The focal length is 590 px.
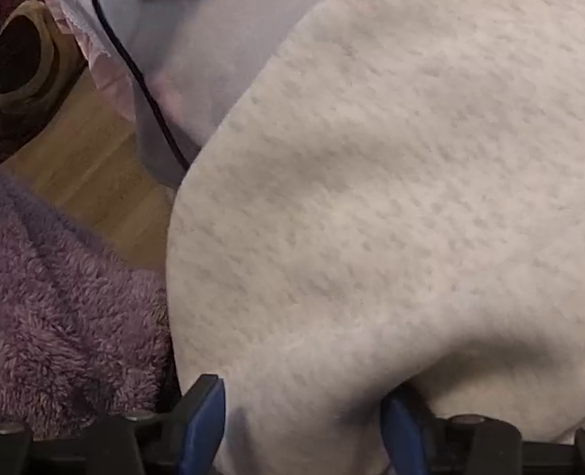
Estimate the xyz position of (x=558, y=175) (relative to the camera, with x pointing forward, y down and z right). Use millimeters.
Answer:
(131, -15, 62)

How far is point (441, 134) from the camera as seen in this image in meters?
0.144

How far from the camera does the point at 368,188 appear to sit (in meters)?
0.148

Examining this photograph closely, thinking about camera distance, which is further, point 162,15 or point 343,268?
point 162,15

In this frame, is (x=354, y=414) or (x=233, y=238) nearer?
(x=354, y=414)

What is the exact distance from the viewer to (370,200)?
14.7 cm

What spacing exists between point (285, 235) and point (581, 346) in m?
0.079

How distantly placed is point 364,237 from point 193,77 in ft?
0.613

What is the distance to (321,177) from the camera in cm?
15.2

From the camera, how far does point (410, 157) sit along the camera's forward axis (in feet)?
0.474

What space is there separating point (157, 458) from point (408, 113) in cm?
10.2

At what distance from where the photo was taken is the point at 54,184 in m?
1.147

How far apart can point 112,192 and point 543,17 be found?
3.192 ft

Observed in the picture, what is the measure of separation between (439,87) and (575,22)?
0.141 feet

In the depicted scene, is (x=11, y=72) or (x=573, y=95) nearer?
(x=573, y=95)

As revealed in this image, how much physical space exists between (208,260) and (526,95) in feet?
0.321

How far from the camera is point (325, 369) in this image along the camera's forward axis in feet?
0.413

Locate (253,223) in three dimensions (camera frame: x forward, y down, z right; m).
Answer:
(0.160, -0.004, -0.010)

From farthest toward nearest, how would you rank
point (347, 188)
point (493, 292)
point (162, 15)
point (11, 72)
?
1. point (11, 72)
2. point (162, 15)
3. point (347, 188)
4. point (493, 292)

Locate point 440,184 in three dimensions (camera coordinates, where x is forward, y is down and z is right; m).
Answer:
(0.141, -0.013, 0.035)

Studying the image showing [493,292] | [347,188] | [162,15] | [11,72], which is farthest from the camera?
[11,72]

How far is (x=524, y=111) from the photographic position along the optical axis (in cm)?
13.8

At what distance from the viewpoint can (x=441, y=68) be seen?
0.149 meters
